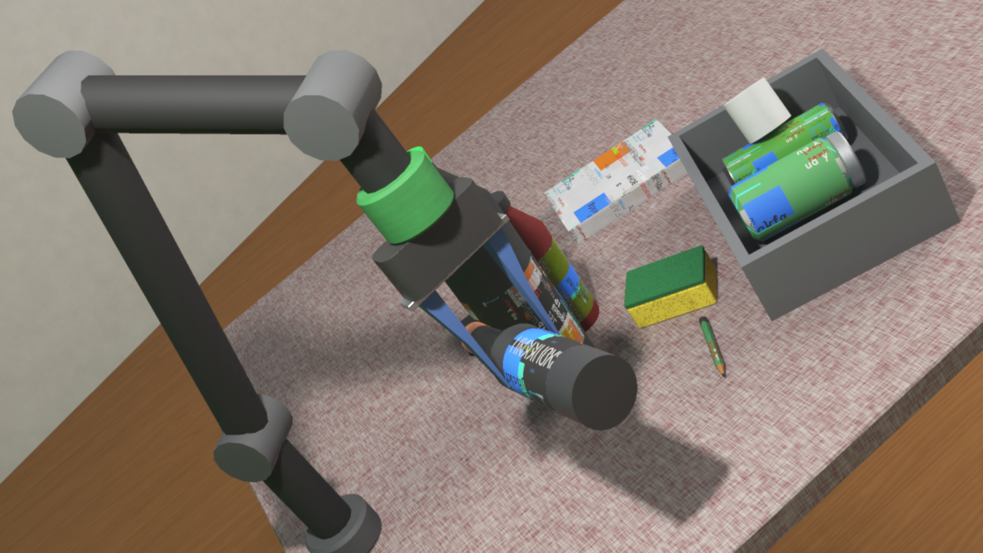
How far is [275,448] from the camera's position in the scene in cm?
113.5

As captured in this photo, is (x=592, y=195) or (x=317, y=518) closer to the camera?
(x=317, y=518)

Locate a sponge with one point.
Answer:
[670, 286]

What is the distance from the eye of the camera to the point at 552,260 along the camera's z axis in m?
1.25

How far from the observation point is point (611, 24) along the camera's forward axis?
187.6 centimetres

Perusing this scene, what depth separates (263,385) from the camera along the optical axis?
1.60 m

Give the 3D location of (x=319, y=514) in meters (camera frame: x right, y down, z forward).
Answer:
(-0.175, 0.243, 1.187)

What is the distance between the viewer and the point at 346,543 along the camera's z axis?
1.19 m

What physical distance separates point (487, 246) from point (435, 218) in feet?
0.26

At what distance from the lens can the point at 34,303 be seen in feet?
12.04

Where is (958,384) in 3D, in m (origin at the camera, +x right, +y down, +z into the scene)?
(0.783, 0.181, 1.952)

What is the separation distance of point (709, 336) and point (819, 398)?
0.510ft

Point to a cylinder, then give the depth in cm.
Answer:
[757, 110], 126.3 cm

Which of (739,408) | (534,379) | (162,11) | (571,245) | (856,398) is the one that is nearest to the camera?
(534,379)

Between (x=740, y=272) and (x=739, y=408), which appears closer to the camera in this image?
(x=739, y=408)

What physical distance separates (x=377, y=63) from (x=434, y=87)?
0.915 feet

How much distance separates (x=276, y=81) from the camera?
0.88m

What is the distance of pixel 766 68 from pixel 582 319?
1.530ft

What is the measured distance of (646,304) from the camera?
1224 millimetres
